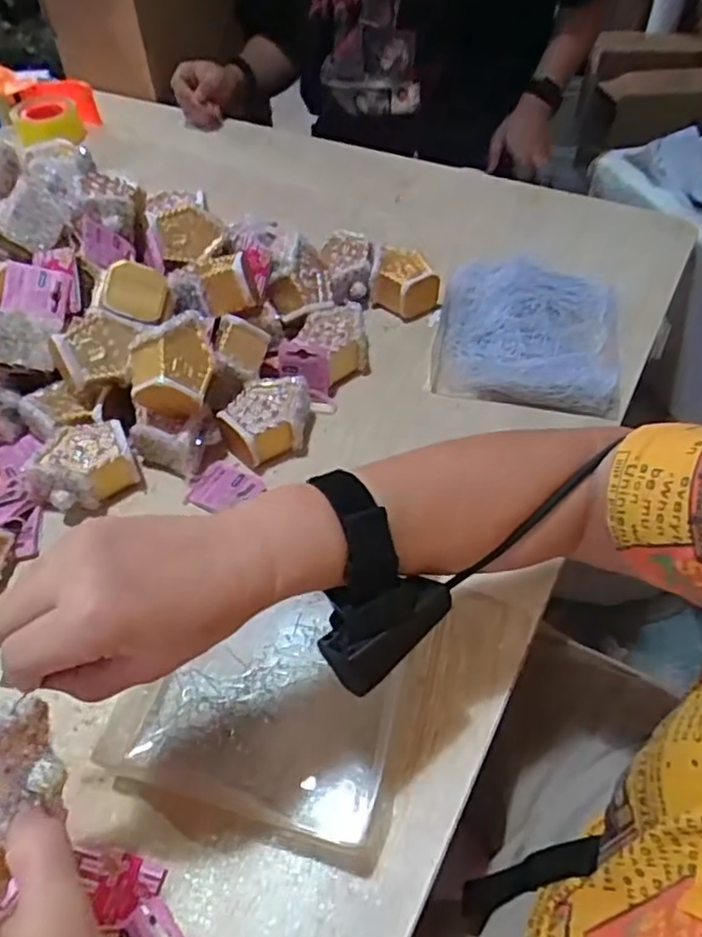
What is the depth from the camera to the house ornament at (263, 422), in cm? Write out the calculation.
Edge pixels: (216, 415), (310, 415)
Physical span across the line of sight ≈ 8.4 cm
Span in the image = 310 - 216 = 94 px
Focal length ≈ 650 px
Distance = focal length * physical span / span in the image = 650 * 8.4 / 94 = 58.1 cm
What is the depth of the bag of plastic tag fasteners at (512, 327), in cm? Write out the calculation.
Edge pixels: (434, 338), (618, 338)
Physical span across the line of sight ≈ 19.1 cm
Span in the image = 618 - 434 = 184 px
Distance = focal length * physical span / span in the image = 650 * 19.1 / 184 = 67.5 cm
